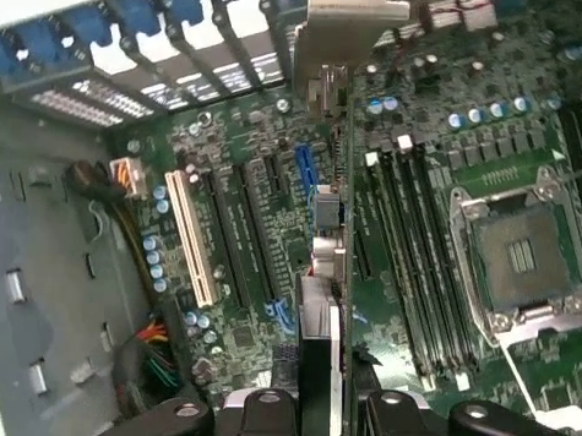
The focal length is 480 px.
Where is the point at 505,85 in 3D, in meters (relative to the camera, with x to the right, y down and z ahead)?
(0.134, -0.083, 0.297)

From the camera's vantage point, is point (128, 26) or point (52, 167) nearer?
point (128, 26)

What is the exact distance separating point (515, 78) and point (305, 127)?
13.5cm

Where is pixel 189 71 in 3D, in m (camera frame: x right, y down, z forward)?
(-0.052, -0.075, 0.245)

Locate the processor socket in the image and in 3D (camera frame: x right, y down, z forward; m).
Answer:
[520, 254], at (0.143, 0.023, 0.298)

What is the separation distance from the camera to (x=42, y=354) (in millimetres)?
204

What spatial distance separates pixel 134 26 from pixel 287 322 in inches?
7.62

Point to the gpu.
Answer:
(326, 315)

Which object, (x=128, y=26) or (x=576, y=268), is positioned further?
(x=576, y=268)

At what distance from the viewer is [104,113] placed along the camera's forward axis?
276 millimetres

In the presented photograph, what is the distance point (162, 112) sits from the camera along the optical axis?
0.995ft

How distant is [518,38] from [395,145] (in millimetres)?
103

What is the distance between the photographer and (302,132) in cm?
30.7

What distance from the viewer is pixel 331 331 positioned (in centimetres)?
13.3

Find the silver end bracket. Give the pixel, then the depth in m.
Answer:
[347, 3], 0.109 m

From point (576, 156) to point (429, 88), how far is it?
0.327 feet

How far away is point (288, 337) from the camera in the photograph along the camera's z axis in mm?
312

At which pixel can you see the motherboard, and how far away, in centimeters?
(483, 96), 29.8 centimeters

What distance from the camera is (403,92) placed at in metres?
0.302

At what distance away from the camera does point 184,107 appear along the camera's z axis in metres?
0.306

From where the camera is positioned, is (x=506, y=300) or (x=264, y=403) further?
(x=506, y=300)
